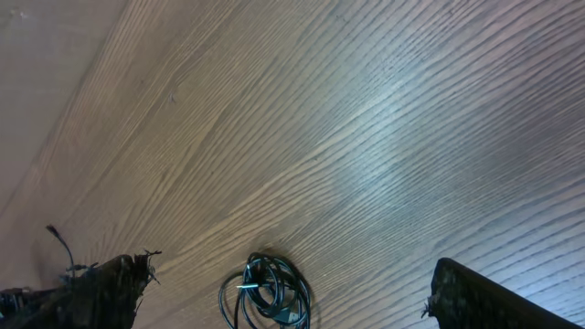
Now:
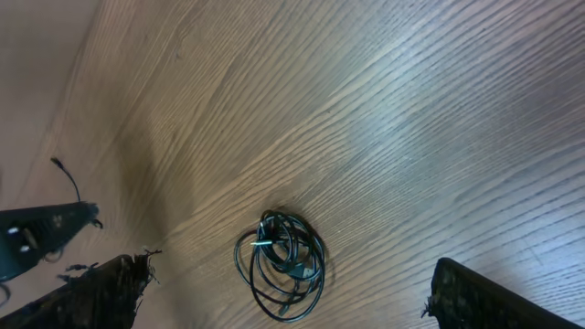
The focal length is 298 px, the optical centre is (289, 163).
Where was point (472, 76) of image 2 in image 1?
[446, 132]
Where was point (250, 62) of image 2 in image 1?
[242, 109]
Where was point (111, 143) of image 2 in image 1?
[99, 180]
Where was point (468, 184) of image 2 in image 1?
[446, 231]
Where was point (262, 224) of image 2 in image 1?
[249, 266]
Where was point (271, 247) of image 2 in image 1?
[256, 290]
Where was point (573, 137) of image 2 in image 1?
[536, 191]
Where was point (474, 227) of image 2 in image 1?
hidden
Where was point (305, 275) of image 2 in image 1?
[291, 320]
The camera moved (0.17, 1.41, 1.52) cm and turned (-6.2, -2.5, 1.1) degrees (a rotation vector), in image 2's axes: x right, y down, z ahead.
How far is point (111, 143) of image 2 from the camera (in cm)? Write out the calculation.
In image 1: (99, 180)
Lens distortion: small
Without the rotation = (99, 180) rotated by (6.2, 2.5, -1.1) degrees = (117, 151)
Disparity in y = 151 - 143 = 8 px, too small to triangulate
Estimated depth ≈ 56.7 cm
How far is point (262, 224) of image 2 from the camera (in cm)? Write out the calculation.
In image 1: (249, 266)
Lens distortion: small
Without the rotation = (249, 266) rotated by (6.2, 2.5, -1.1) degrees = (265, 231)
Disparity in y = 231 - 224 = 7 px, too small to triangulate
Estimated depth ≈ 39.8 cm
